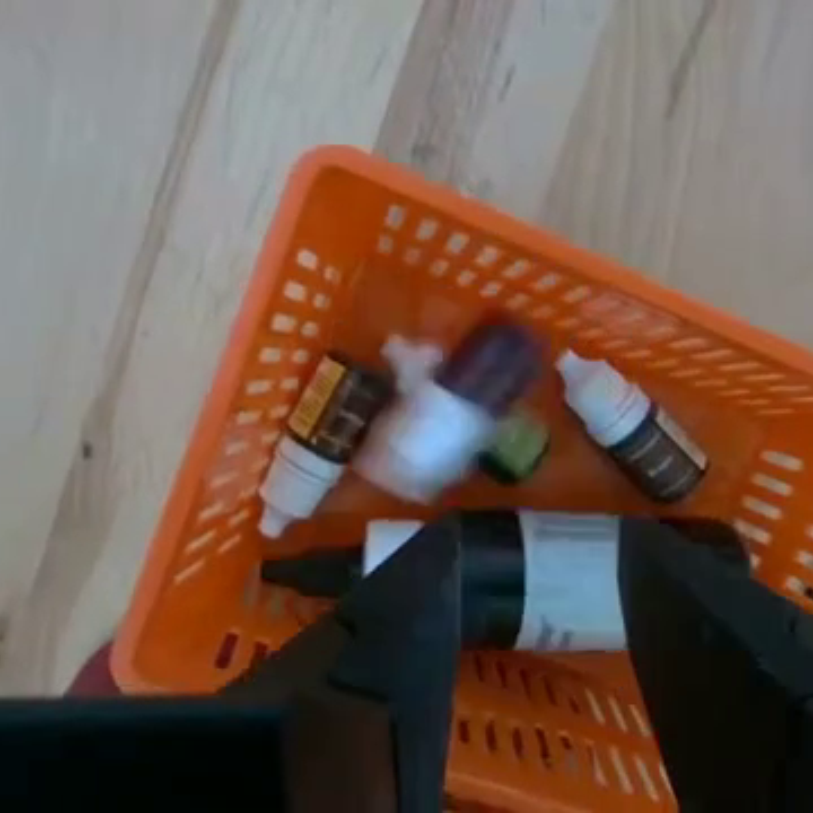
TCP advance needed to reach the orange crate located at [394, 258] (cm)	8.4
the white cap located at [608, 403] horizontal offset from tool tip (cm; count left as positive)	-2.6
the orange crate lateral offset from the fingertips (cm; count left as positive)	2.8
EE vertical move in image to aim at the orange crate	up
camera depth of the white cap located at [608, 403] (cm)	18.6
